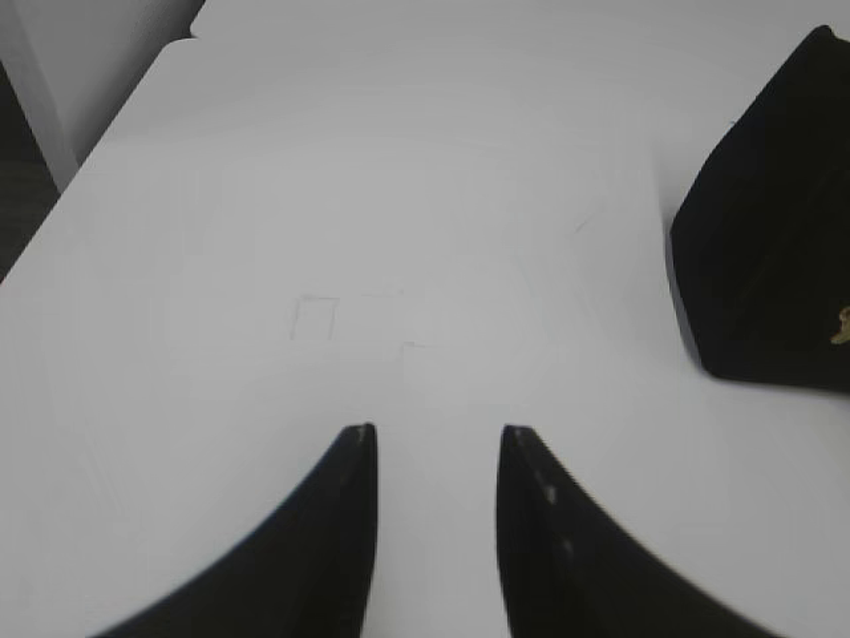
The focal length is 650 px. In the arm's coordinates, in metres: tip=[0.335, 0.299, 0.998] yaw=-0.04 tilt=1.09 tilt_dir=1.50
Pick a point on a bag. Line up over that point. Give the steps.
Bag: at (770, 254)
Going straight down, the gripper lands: below the picture
Gap right in the picture ≈ 0.186 m
Gap up in the picture ≈ 0.197 m
Picture right, in the arm's axes = (cos(yaw), sin(yaw)) = (cos(-0.04), sin(-0.04)) = (0.999, -0.040)
Picture up, in the arm's axes = (-sin(yaw), cos(yaw)) = (0.040, 0.999)
Move = gap right * picture right + gap up * picture up = 0.186 * (0.999, -0.040) + 0.197 * (0.040, 0.999) = (0.194, 0.189) m
Goal = tip + move = (0.335, 0.299) + (0.194, 0.189) = (0.529, 0.488) m
Distance to move = sqrt(0.194^2 + 0.189^2) = 0.271 m
Already lined up (within 0.02 m)? 0.271 >= 0.02, so no
